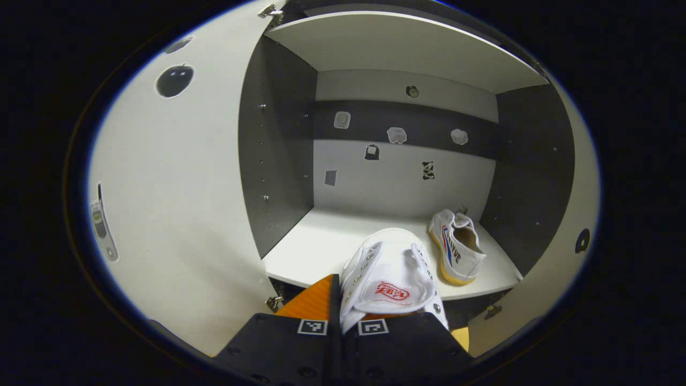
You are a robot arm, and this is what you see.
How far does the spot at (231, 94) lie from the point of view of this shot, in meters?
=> About 0.123 meters
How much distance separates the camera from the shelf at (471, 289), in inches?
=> About 6.8 inches
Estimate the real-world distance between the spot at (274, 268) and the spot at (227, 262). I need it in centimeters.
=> About 9.5 centimeters
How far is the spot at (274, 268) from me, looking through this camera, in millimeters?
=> About 234 millimeters
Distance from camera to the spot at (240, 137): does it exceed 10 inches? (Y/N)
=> N
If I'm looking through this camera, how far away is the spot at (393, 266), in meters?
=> About 0.121 meters
